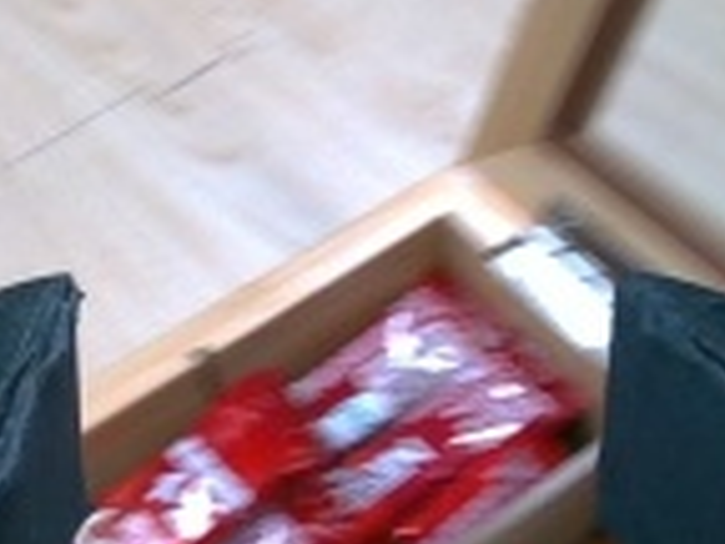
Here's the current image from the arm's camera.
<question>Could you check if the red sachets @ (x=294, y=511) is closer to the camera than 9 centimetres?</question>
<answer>no</answer>
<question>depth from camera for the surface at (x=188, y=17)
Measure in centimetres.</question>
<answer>43.0</answer>
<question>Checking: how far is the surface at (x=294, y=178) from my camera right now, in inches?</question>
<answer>14.6</answer>
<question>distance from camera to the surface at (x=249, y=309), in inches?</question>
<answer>9.7</answer>
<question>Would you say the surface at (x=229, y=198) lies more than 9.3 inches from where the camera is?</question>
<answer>yes</answer>
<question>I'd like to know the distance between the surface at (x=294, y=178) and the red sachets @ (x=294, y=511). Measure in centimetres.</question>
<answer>17.4</answer>
